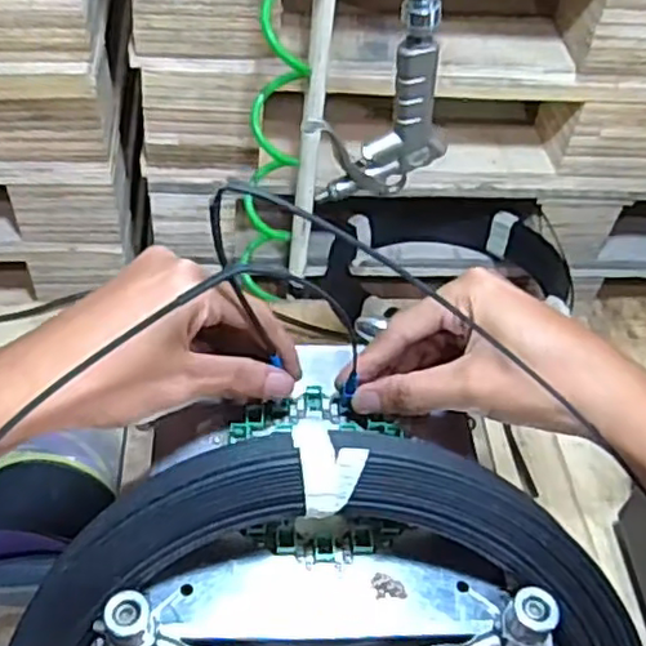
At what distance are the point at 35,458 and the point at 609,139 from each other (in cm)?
66.9

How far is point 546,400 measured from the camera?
0.37 meters

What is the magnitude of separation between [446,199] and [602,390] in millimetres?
587

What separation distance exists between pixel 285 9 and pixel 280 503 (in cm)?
56.0

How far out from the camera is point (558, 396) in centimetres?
35.7

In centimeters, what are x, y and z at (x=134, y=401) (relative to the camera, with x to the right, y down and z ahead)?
(-8.7, 3.7, 35.0)

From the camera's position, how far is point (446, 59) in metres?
0.81

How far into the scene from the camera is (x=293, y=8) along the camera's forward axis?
747 mm

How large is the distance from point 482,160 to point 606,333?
0.23 meters

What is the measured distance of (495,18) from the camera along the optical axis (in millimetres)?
925

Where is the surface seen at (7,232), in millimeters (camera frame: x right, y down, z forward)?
(-392, -110, 944)

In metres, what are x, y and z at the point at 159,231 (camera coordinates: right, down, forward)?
(-0.193, -0.106, 0.901)

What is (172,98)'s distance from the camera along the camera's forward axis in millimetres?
792

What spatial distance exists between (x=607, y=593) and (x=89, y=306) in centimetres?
27.4

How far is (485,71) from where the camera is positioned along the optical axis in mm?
809

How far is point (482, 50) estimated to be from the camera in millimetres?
822

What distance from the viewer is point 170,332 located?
0.35 meters
